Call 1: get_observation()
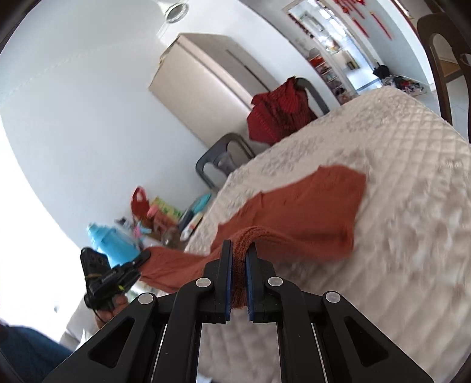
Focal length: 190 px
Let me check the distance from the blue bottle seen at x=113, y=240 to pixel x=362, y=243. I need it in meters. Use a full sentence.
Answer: Measured point to point, the blue bottle seen at x=113, y=240 and pixel x=362, y=243 are 0.786 m apart.
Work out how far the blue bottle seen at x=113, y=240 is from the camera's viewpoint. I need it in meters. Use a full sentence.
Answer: The scene depth at the blue bottle seen at x=113, y=240 is 0.615 m.
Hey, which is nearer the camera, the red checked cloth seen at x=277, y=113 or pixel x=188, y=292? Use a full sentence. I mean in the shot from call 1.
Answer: Between the red checked cloth seen at x=277, y=113 and pixel x=188, y=292, the lens is nearest to pixel x=188, y=292.
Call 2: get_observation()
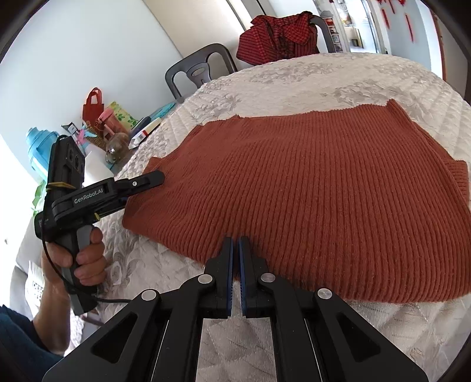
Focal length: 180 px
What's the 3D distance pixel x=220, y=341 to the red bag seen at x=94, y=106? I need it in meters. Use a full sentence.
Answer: A string stretched from pixel x=220, y=341 to the red bag seen at x=94, y=106 would measure 0.947 m.
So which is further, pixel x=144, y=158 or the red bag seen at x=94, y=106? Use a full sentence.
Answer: Seen from the camera, of pixel x=144, y=158 and the red bag seen at x=94, y=106 the further one is the red bag seen at x=94, y=106.
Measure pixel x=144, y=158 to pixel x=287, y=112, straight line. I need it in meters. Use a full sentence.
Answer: The estimated distance from pixel x=287, y=112 to pixel x=144, y=158 is 0.299 m.
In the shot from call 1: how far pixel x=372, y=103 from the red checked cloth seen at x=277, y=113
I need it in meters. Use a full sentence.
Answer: The real-world distance between pixel x=372, y=103 and the red checked cloth seen at x=277, y=113 is approximately 0.547 m.
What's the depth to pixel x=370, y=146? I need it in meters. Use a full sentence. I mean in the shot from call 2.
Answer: In camera coordinates, pixel x=370, y=146 has a depth of 0.112 m.
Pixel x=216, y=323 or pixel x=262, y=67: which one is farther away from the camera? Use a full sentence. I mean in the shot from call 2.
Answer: Between pixel x=216, y=323 and pixel x=262, y=67, the object deeper in the scene is pixel x=262, y=67.
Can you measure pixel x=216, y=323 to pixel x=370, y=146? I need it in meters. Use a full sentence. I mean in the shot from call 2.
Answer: Between pixel x=216, y=323 and pixel x=370, y=146, the distance is 0.174 m.
